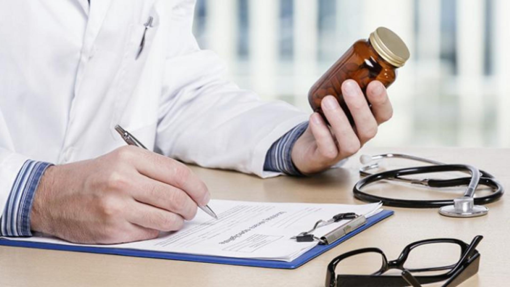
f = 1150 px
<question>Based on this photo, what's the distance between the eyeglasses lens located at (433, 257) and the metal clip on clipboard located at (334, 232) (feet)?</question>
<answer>0.3</answer>
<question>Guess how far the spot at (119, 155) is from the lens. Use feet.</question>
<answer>3.8</answer>
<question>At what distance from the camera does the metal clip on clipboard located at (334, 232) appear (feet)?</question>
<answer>3.7</answer>
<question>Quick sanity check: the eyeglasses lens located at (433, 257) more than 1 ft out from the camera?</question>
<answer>Yep</answer>
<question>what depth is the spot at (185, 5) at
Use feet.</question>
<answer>5.6</answer>
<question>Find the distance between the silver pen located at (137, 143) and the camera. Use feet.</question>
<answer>4.1</answer>
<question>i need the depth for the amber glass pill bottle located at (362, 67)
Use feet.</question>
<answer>4.2</answer>
